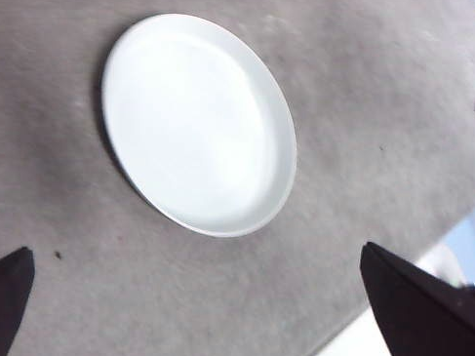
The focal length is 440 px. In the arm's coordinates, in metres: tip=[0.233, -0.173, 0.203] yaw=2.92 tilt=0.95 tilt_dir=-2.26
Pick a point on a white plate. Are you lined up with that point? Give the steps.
White plate: pixel (196, 121)
Spot straight below the gripper: (37, 318)
Offset right in the picture ≈ 0.102 m
Offset up in the picture ≈ 0.158 m
Picture right, in the arm's axes = (cos(yaw), sin(yaw)) = (cos(2.92), sin(2.92)) = (-0.976, 0.220)
Picture up, in the arm's axes = (-sin(yaw), cos(yaw)) = (-0.220, -0.976)
Move = offset right × picture right + offset up × picture up = 0.102 × (-0.976, 0.220) + 0.158 × (-0.220, -0.976) = (-0.134, -0.132) m
New position = tip + move = (0.233, -0.173) + (-0.134, -0.132) = (0.099, -0.305) m
Distance to move = √((-0.134)² + (-0.132)²) = 0.188 m
Lined up (within 0.02 m)? 0.188 ≥ 0.02, so no
